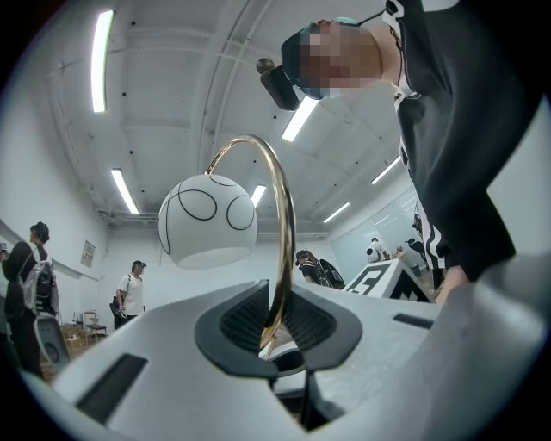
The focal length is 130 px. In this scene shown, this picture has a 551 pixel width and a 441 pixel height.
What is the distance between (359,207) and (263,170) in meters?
4.077

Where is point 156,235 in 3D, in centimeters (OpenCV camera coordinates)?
(-327.2, 43.2, 287.1)

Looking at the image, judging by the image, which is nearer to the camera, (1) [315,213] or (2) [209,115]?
(2) [209,115]

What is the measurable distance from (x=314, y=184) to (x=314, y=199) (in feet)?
2.561

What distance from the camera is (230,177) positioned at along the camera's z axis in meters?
2.950

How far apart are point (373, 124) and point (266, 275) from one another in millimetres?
5257

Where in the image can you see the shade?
(207, 220)

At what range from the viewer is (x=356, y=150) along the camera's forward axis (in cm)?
311.9

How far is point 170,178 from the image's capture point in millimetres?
2268

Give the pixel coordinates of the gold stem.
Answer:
(286, 259)

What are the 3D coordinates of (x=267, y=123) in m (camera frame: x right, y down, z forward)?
(-0.145, -1.781, 2.101)

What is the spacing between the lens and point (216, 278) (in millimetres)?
3212

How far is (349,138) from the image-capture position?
2.760 m

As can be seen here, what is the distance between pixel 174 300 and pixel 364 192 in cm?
702.7

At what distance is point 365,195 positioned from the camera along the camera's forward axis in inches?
177.36

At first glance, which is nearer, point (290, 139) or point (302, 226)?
point (290, 139)

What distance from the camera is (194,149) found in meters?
1.953

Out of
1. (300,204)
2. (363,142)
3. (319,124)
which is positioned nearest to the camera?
(319,124)

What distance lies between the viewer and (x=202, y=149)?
6.739 feet
